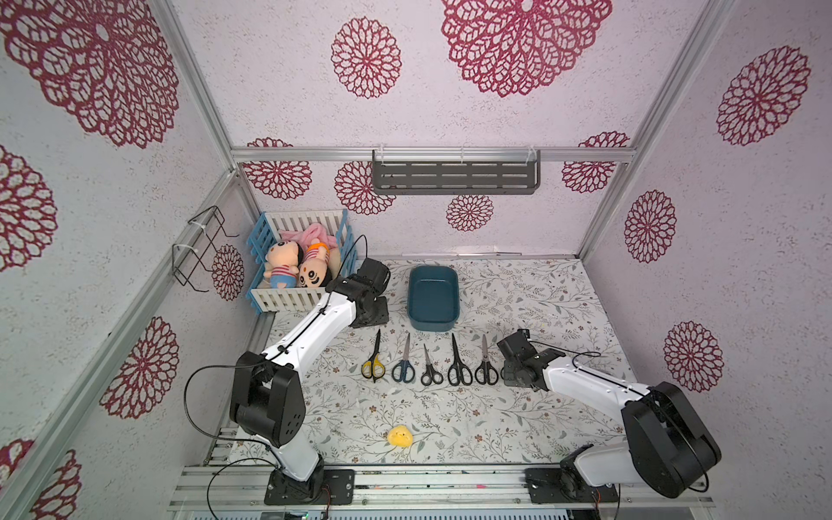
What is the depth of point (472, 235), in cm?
123.8
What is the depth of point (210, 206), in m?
0.846
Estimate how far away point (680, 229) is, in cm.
83.4
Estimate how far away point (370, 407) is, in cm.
87.5
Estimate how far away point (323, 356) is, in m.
0.977
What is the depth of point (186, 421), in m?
0.455
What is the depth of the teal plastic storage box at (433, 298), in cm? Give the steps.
Opposite edges: (407, 298), (459, 298)
Physical size: about 17.6 cm
Size in the image = 459 - 407 = 52 px
Focal length: about 320 px
Distance from the camera = focal length * physical size / size in the image = 320 * 17.6 / 52 = 108.3 cm
